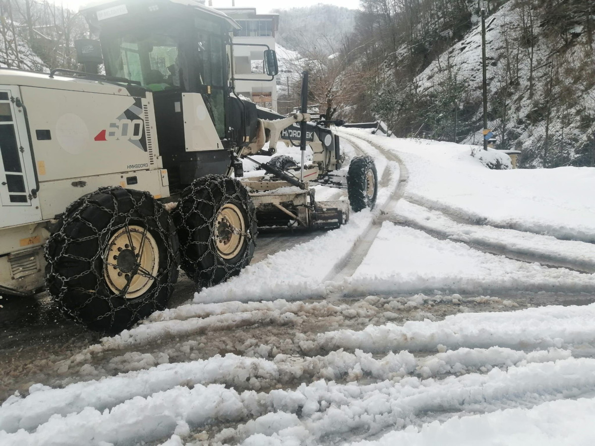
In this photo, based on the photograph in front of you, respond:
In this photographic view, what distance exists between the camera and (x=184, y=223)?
4.14 m

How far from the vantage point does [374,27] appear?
184ft

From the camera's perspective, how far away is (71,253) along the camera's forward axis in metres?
3.02

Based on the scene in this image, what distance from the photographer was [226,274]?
4.47m

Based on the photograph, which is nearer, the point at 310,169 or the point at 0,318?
the point at 0,318

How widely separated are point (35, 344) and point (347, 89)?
2688 cm

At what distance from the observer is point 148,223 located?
141 inches

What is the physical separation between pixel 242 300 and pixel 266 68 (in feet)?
10.4

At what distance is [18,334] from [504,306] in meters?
4.26

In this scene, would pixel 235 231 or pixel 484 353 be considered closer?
pixel 484 353

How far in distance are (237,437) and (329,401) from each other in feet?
1.89

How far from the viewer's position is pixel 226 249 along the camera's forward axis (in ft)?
15.2

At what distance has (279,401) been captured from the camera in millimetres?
2457

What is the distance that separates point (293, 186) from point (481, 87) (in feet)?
90.6

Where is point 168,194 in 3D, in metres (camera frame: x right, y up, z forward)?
(-1.37, 0.30, 4.36)

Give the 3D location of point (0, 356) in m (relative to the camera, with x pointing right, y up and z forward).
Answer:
(-2.29, -1.02, 3.17)

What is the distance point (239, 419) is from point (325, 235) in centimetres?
417

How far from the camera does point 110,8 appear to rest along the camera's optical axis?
4523mm

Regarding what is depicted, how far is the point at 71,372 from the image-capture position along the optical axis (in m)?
2.90

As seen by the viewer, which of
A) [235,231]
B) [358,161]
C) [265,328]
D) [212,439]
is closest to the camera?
[212,439]

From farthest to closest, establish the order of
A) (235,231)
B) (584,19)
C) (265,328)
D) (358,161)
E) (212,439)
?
(584,19) > (358,161) > (235,231) > (265,328) > (212,439)

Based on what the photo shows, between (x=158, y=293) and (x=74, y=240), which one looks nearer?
(x=74, y=240)

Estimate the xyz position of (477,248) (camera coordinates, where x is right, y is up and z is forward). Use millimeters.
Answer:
(2416, -336, 5527)
